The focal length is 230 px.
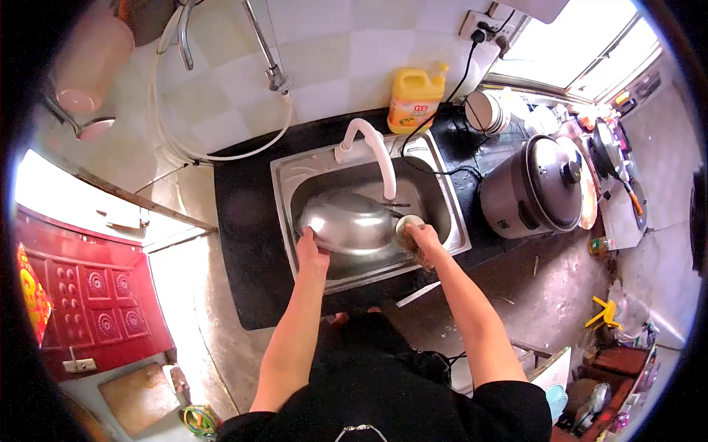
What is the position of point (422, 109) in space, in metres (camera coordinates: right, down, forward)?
(0.167, -0.308, 0.566)

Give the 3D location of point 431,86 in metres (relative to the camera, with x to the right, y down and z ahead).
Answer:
(0.186, -0.357, 0.512)

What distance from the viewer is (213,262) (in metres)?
1.201

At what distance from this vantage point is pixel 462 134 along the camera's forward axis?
709 mm

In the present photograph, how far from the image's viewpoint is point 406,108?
1.856ft

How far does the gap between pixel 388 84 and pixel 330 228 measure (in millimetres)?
398

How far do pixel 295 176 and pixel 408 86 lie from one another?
15.75 inches

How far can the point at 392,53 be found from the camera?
17.26 inches

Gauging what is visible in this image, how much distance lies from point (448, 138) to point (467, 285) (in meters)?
0.526

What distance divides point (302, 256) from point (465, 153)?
621mm

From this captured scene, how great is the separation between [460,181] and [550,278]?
1385mm

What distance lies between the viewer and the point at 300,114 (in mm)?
594

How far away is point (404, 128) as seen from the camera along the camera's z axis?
2.054 ft

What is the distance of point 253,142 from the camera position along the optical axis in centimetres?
58.1

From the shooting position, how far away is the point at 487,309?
330mm

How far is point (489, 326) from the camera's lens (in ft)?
1.003

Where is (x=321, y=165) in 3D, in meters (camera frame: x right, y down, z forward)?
(-0.121, -0.158, 0.646)
